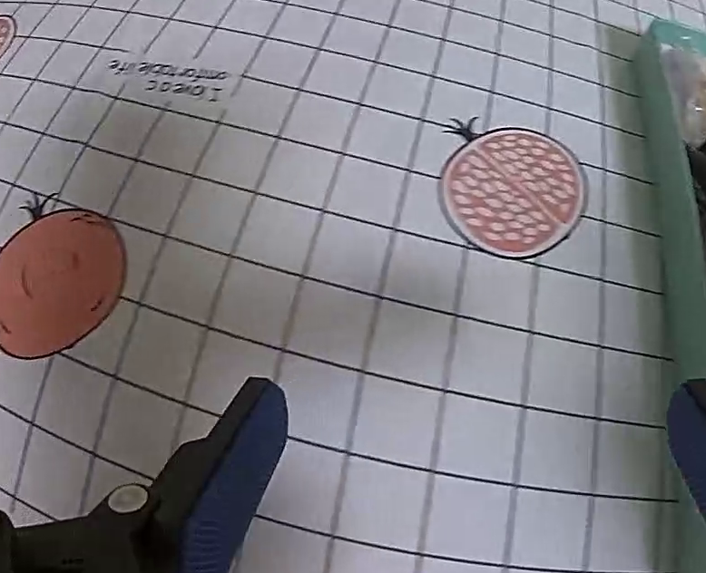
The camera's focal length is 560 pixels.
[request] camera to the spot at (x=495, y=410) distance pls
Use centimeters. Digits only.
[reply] 19.1
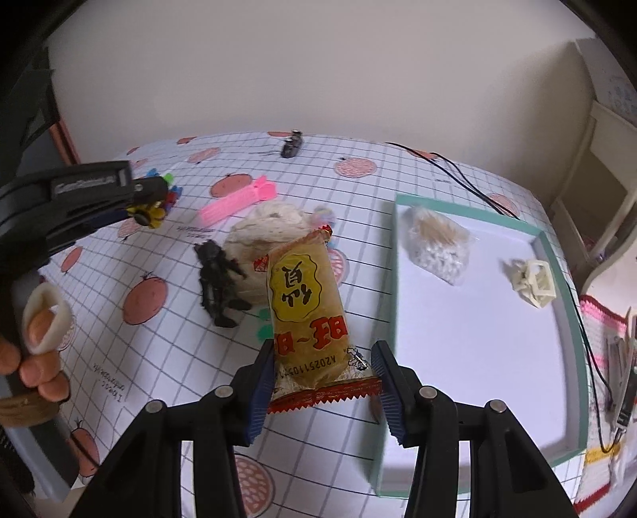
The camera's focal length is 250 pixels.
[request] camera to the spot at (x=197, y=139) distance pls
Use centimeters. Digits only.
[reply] 49.3
